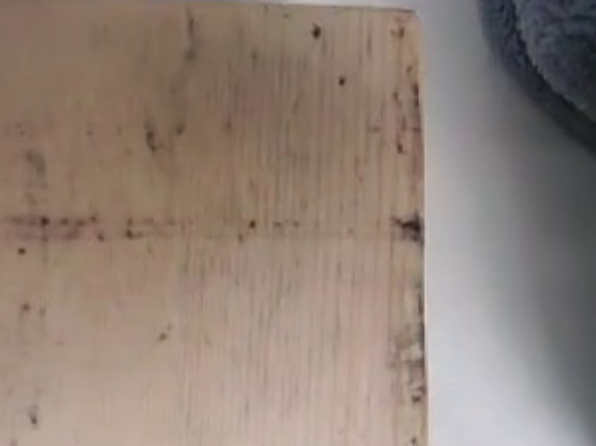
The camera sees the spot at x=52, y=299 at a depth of 15 centimeters.
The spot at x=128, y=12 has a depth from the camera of 16 centimeters.
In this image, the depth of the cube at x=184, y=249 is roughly 16 centimeters.
